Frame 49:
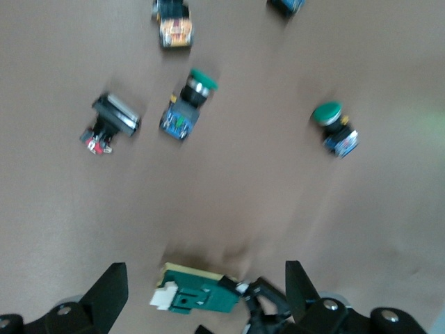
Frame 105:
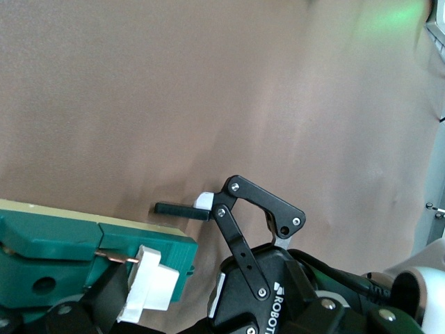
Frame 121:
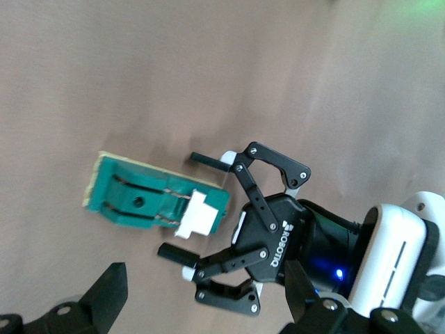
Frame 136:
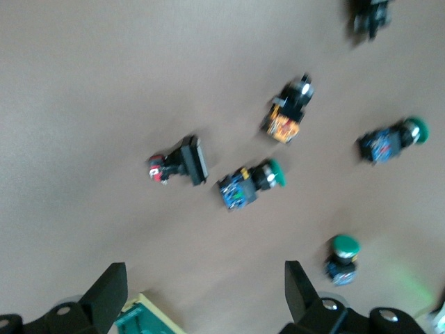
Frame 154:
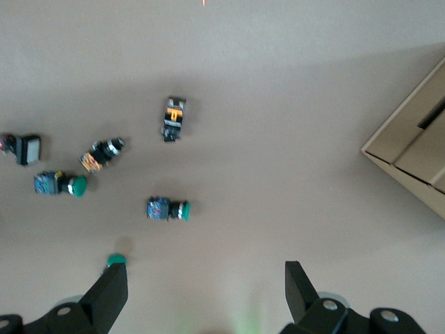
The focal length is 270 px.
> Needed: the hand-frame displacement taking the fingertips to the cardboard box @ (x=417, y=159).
You'd move 0.305 m right, 0.044 m up and 0.242 m forward.
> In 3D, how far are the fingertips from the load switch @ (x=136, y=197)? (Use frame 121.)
I estimate 0.074 m.
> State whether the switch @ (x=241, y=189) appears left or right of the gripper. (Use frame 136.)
From what I can see, right.
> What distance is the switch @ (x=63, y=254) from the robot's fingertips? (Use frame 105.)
The fingertips are 0.078 m from the switch @ (x=63, y=254).
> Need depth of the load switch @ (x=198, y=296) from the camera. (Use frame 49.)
Around 0.366 m.
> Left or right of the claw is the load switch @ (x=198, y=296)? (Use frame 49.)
I'd say left.
